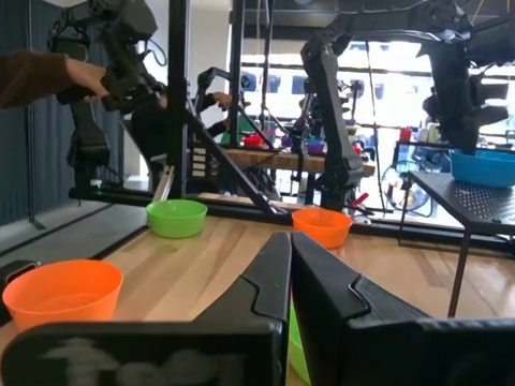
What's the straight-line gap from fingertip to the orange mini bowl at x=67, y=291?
421 millimetres
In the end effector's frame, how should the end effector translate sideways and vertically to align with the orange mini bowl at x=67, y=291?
left by 255 millimetres and down by 211 millimetres
